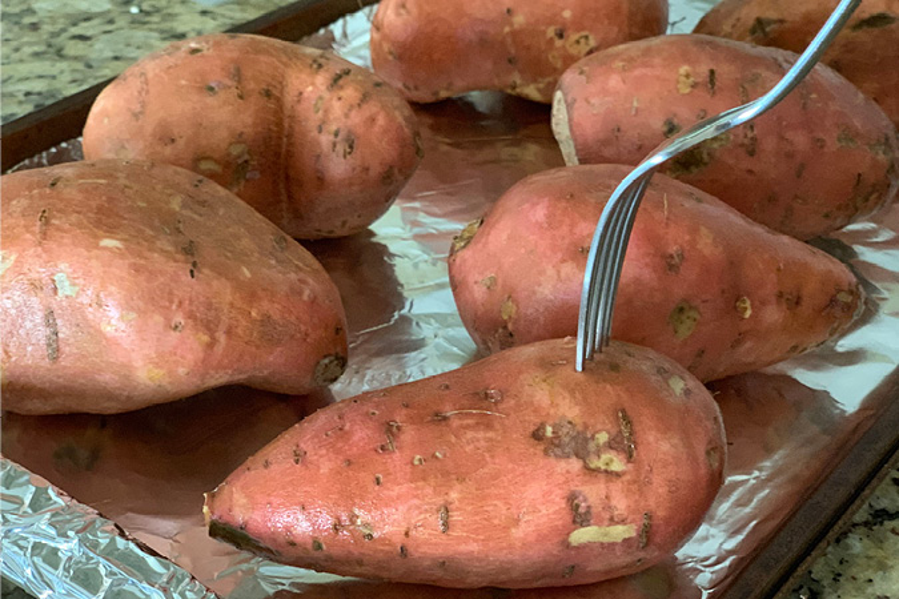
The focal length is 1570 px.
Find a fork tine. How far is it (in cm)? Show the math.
Position in the image: (602, 266)
Edge pixels: (578, 368), (634, 171)
Apparent size = sqrt((634 - 578)**2 + (368 - 171)**2) = 205 px
True size ~ 5.6 cm
Depth = focal length * true size / apparent size = 1570 * 5.6 / 205 = 42.9 cm
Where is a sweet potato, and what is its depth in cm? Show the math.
Position in the image: (489, 475)
Edge pixels: (205, 511), (725, 443)
Apparent size = sqrt((725 - 205)**2 + (511 - 443)**2) = 524 px
True size ~ 14.2 cm
Depth = focal length * true size / apparent size = 1570 * 14.2 / 524 = 42.5 cm
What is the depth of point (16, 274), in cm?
47.4
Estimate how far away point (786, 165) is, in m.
0.562
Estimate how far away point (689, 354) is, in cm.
50.2
